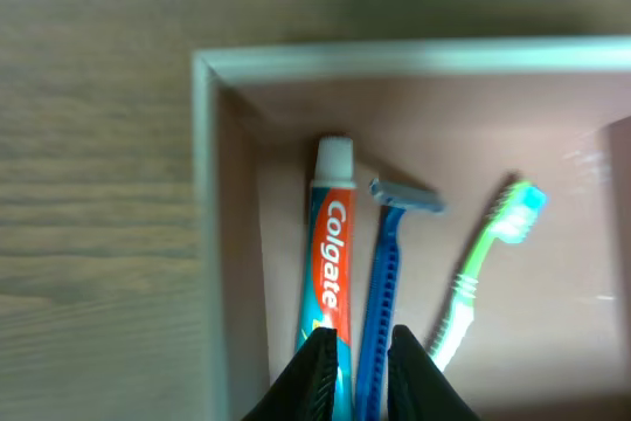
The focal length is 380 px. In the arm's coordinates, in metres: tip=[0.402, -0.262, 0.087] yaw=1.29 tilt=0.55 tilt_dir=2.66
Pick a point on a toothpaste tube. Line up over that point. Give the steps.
Toothpaste tube: pixel (325, 302)
Going straight down, the gripper lands at: (330, 300)
Gap right in the image ≈ -0.003 m
Gap up in the image ≈ -0.002 m
Image right, in the arm's axes = (cos(yaw), sin(yaw)) = (cos(1.29), sin(1.29)) = (0.277, 0.961)
Image up, in the arm's axes = (-sin(yaw), cos(yaw)) = (-0.961, 0.277)
Move = gap right * image right + gap up * image up = -0.003 * (0.277, 0.961) + (-0.002) * (-0.961, 0.277) = (0.001, -0.003) m
Target = tip + move = (0.402, -0.262) + (0.001, -0.003) = (0.403, -0.265) m
Distance to move = sqrt(0.001^2 + (-0.003)^2) = 0.003 m
Already lined up (within 0.02 m)? 0.003 < 0.02, so yes
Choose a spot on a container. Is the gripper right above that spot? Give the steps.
Container: pixel (588, 112)
Going straight down, the gripper lands at: (330, 300)
Gap right in the image ≈ 0.126 m
Gap up in the image ≈ 0.090 m
Image right, in the arm's axes = (cos(yaw), sin(yaw)) = (cos(1.29), sin(1.29)) = (0.277, 0.961)
Image up, in the arm's axes = (-sin(yaw), cos(yaw)) = (-0.961, 0.277)
Move = gap right * image right + gap up * image up = 0.126 * (0.277, 0.961) + 0.090 * (-0.961, 0.277) = (-0.052, 0.146) m
Target = tip + move = (0.402, -0.262) + (-0.052, 0.146) = (0.350, -0.116) m
Distance to move = sqrt((-0.052)^2 + 0.146^2) = 0.155 m
Lined up (within 0.02 m)? 0.155 >= 0.02, so no
